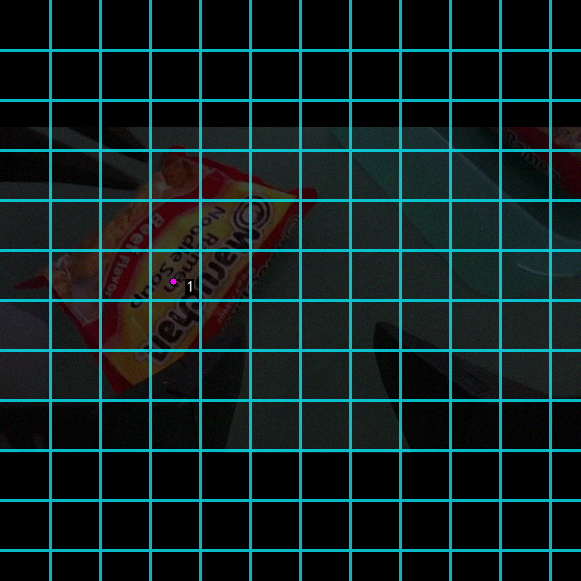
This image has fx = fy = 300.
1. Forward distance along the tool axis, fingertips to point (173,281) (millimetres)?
47 mm
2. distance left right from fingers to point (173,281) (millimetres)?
left: 69 mm
